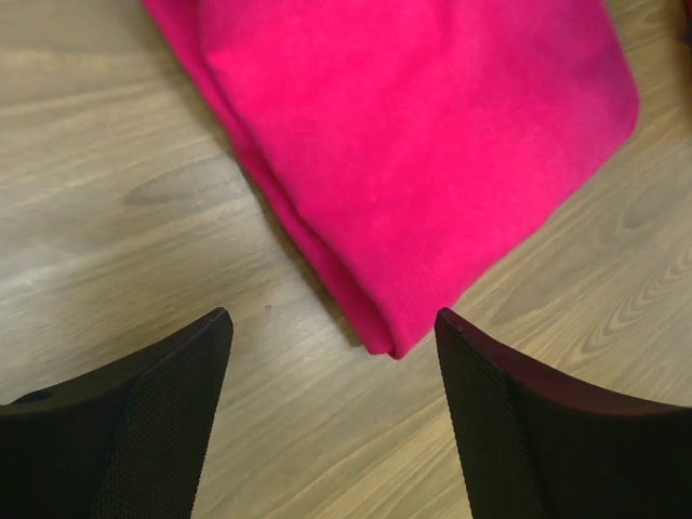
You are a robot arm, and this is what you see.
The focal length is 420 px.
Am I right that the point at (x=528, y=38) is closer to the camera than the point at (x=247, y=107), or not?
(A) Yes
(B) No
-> (B) No
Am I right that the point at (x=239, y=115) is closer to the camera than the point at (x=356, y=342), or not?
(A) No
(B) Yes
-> (B) Yes
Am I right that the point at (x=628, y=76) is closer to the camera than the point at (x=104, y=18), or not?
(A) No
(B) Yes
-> (A) No
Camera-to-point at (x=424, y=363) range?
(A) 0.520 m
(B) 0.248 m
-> (B) 0.248 m
